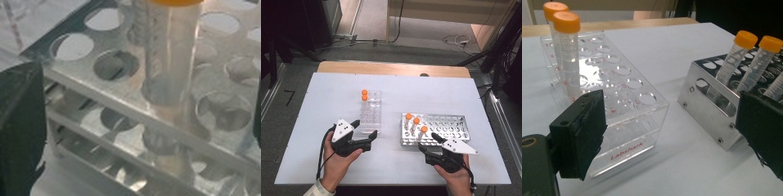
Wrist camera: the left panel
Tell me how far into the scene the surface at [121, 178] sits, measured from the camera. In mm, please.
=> 180 mm
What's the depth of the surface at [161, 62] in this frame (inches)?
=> 4.6 in
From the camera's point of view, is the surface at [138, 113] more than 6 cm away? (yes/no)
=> yes
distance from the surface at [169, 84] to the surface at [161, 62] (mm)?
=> 10 mm
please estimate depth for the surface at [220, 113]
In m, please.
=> 0.127 m
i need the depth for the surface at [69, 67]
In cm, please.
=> 14.9 cm
